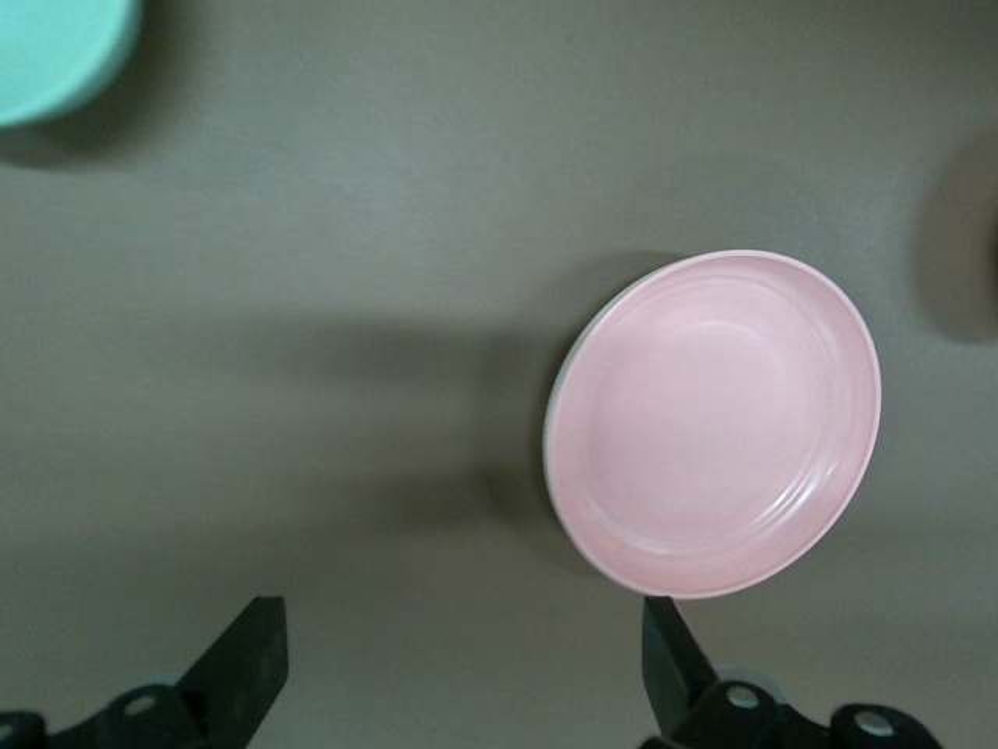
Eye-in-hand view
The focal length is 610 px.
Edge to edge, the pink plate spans 19.9 centimeters.
